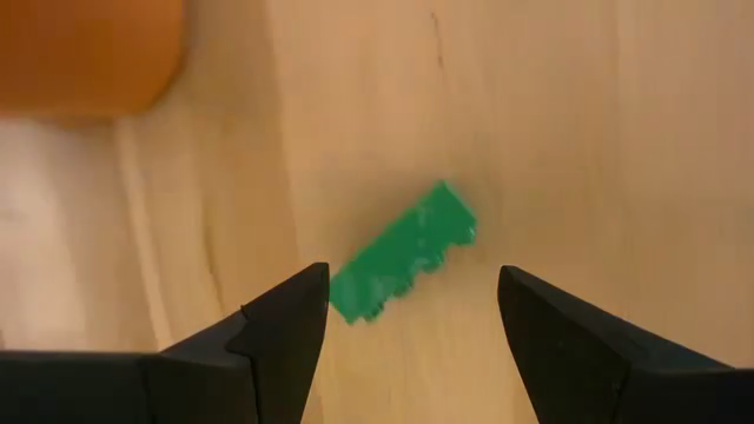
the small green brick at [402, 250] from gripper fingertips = 50 millimeters.
